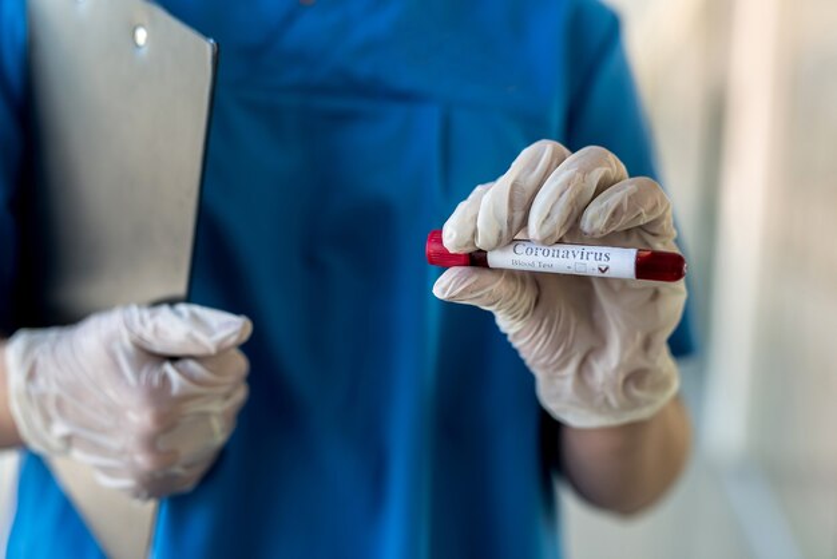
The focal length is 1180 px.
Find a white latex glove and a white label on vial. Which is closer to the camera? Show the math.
White latex glove: at (575, 312), depth ~ 57.0 cm
White label on vial: at (566, 260), depth ~ 47.5 cm
Compare the depths: 47.5 < 57.0
Closer to the camera: white label on vial
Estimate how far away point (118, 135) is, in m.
0.59
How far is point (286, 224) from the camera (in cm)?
62.3
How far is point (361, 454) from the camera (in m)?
0.64
